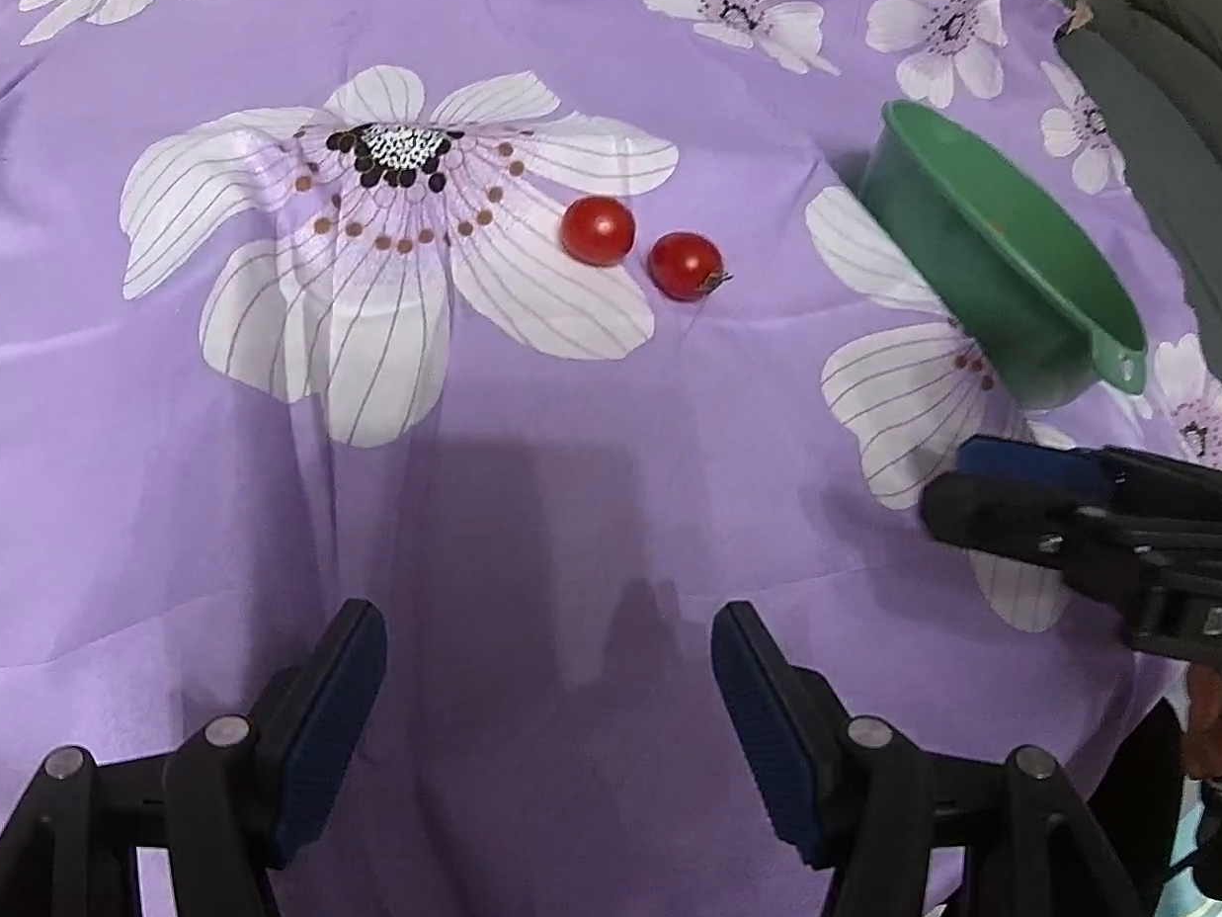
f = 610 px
> Not the length, the width: how wide is the red tomato at <595, 228>? Round it. Tell me briefly.
Probably around 0.03 metres.
> I want the one farther from the camera, the green bowl or the purple flowered cloth. Tell me briefly.
The green bowl.
